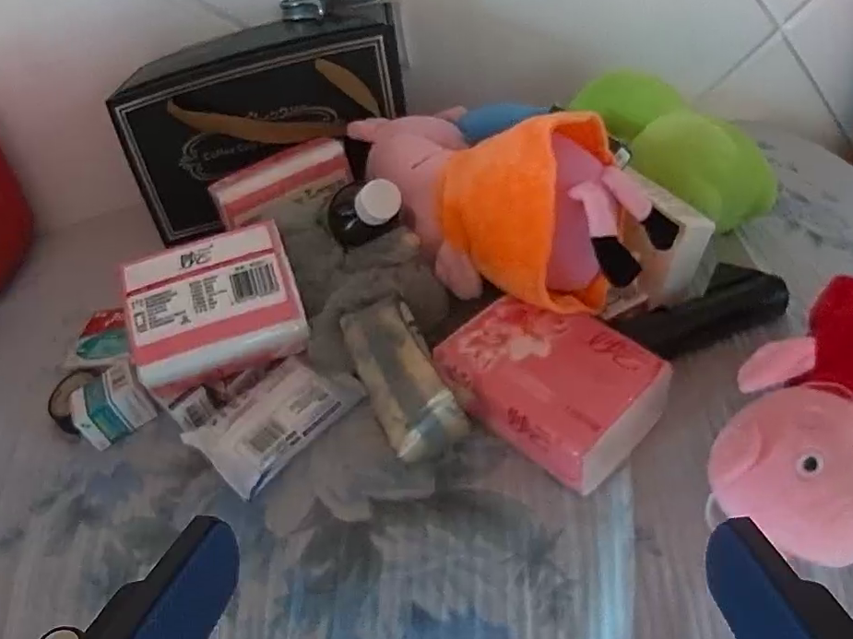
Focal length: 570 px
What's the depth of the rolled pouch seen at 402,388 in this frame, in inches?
That's 11.9 inches.
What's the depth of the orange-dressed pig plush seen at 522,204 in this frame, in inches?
That's 12.2 inches.
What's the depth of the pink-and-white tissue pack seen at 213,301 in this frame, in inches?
That's 12.9 inches.
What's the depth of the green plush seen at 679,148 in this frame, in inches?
That's 15.7 inches.
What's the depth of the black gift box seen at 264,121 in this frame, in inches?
That's 17.9 inches.
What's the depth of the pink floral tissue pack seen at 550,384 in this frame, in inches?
That's 12.0 inches.
